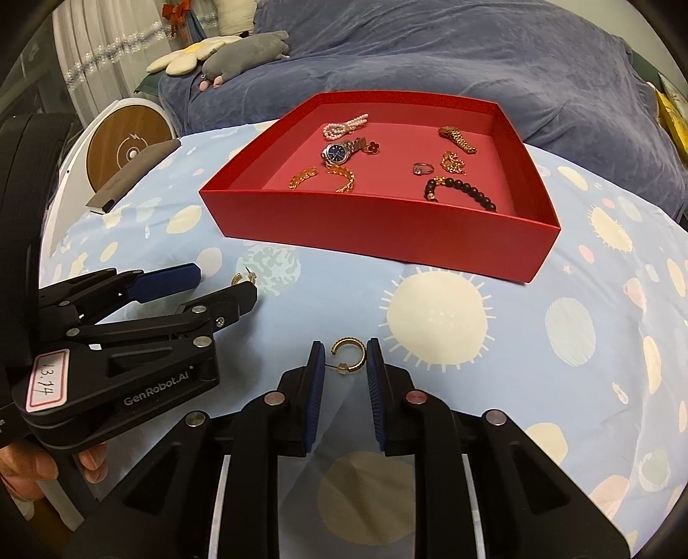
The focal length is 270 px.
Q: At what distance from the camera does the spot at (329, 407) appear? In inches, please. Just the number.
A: 4.8
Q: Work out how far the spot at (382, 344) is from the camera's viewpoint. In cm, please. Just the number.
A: 14.0
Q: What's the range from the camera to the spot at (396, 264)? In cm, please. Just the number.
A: 16.9
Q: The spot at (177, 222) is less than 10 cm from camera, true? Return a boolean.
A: False
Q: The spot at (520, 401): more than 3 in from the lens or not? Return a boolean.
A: True
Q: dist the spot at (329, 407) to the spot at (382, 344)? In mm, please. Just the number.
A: 44
